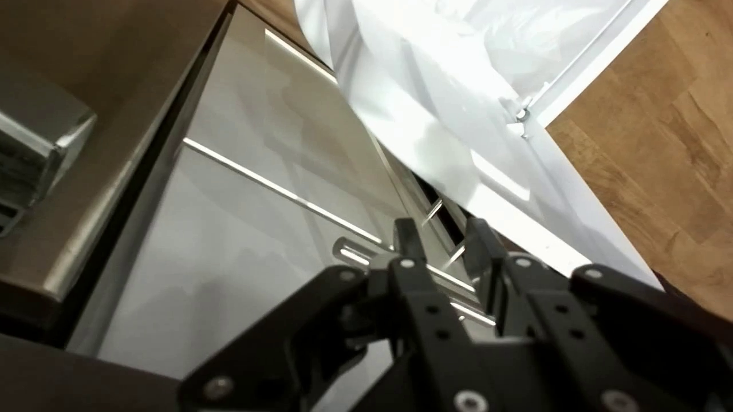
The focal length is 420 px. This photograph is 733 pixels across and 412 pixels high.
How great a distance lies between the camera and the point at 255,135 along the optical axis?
0.339 meters

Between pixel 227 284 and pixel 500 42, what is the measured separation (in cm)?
50.5

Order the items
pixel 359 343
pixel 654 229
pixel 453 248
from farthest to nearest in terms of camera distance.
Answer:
pixel 654 229 → pixel 453 248 → pixel 359 343

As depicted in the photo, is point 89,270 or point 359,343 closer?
point 359,343

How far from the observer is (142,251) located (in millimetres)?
176

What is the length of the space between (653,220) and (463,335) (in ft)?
6.316

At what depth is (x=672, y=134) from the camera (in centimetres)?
145.2

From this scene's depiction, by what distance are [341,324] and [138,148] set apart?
0.581 feet

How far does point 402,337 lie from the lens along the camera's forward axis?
106 mm

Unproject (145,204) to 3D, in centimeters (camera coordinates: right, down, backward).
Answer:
(-10.9, -0.2, -20.6)

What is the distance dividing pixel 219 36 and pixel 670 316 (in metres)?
0.571

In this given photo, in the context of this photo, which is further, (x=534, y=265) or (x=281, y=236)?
(x=281, y=236)

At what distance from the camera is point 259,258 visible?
0.221 meters

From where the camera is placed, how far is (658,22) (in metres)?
1.231

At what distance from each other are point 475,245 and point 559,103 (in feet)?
1.326

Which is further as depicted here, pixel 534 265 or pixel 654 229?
pixel 654 229

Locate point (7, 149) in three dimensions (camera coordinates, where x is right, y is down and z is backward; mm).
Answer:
(-124, -20, -144)

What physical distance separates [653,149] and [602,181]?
19.5 cm

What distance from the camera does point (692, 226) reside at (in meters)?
1.728

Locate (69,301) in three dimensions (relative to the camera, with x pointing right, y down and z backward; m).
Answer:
(-0.111, 0.035, -0.157)

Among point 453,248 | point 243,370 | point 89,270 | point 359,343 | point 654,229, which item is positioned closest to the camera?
point 243,370

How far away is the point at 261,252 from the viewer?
226 millimetres

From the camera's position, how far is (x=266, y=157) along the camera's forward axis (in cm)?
32.2
